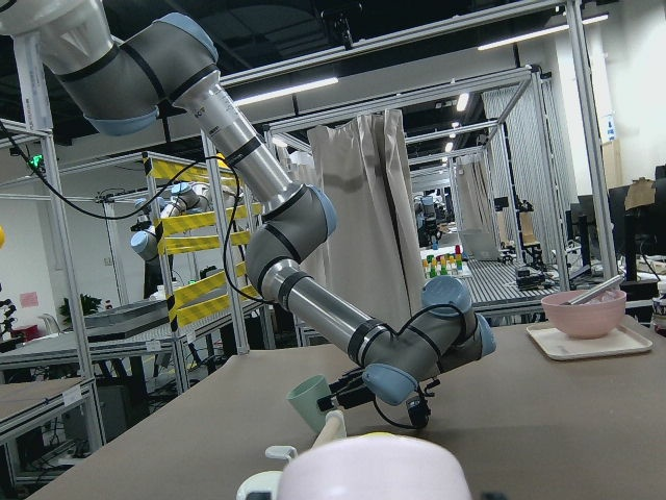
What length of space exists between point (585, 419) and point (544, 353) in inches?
15.00

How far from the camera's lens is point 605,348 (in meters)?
1.092

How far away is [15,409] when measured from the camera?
58.65 inches

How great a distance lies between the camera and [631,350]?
1038 mm

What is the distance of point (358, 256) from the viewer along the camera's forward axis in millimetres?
2113

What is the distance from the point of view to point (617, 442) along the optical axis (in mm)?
694

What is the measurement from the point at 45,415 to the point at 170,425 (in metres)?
0.761

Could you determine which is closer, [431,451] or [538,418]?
[431,451]

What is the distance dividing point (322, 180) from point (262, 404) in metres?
1.266

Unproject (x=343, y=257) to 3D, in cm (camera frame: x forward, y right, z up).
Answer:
(213.5, 4.3, -4.2)

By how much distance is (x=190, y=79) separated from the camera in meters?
0.857

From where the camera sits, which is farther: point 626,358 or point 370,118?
point 370,118

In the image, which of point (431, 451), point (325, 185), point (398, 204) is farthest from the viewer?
point (325, 185)

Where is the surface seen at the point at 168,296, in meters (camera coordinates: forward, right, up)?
(2.395, -0.827, -0.238)

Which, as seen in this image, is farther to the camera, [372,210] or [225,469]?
[372,210]

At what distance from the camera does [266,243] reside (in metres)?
0.853

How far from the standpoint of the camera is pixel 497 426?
80.7 centimetres

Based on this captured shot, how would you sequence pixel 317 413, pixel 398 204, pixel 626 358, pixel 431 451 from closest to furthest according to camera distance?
1. pixel 431 451
2. pixel 317 413
3. pixel 626 358
4. pixel 398 204

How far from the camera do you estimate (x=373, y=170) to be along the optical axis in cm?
206.5

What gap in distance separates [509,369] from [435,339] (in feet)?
1.505

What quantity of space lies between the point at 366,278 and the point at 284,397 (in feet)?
3.362

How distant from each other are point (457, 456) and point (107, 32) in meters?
0.878

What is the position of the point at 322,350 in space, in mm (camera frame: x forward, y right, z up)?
(1515, -38, -321)
